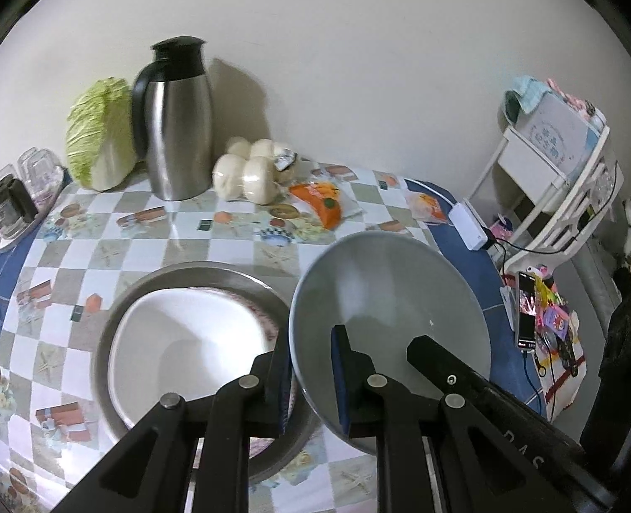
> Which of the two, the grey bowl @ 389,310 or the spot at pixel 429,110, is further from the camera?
the spot at pixel 429,110
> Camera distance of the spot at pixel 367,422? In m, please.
~0.063 m
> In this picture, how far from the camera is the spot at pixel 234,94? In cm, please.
~40.2 cm
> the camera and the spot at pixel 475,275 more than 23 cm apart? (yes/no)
yes
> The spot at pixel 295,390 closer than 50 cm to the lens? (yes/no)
yes
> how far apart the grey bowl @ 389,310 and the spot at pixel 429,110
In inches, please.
~20.8 in
